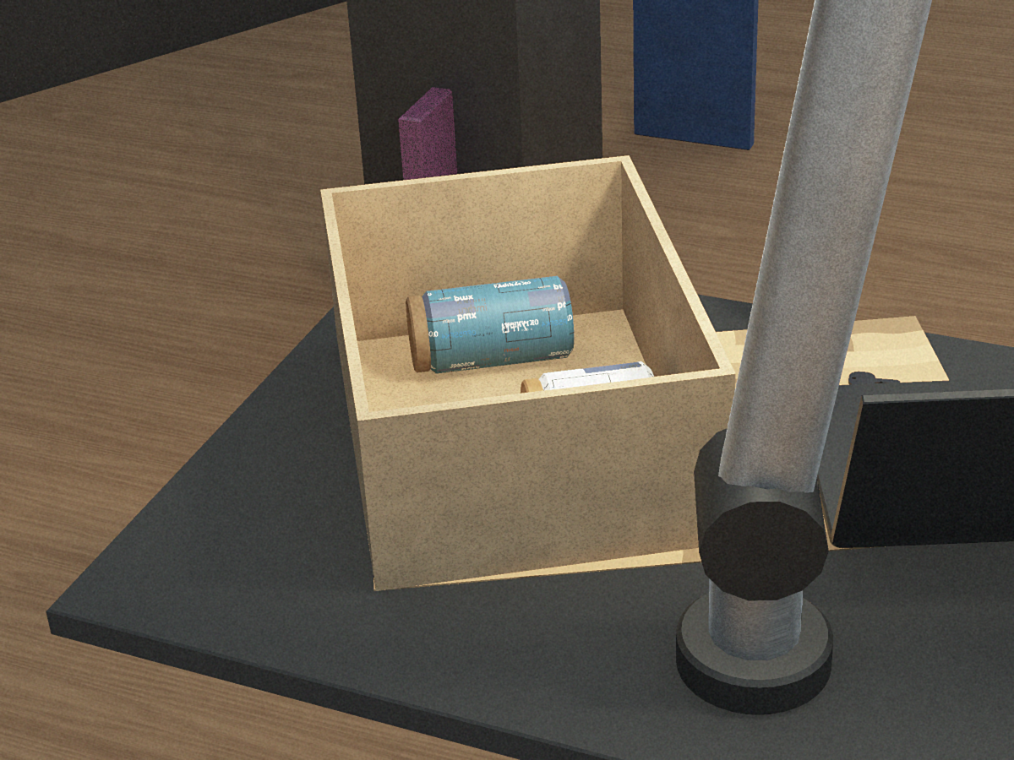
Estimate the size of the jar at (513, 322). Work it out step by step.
Physical span ≈ 15.6 cm
Endpoints: (408, 335), (572, 315)
Span in the image = √((572 − 408)² + (335 − 315)²) = 165 px
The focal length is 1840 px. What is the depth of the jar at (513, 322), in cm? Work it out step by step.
Distance = focal length × physical span / span in the image = 1840 × 15.6 / 165 = 174.0 cm
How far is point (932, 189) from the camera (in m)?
3.745
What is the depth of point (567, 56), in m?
3.113
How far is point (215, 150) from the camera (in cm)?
404.6
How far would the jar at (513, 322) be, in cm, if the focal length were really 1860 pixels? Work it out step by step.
Distance = focal length × physical span / span in the image = 1860 × 15.6 / 165 = 175.9 cm
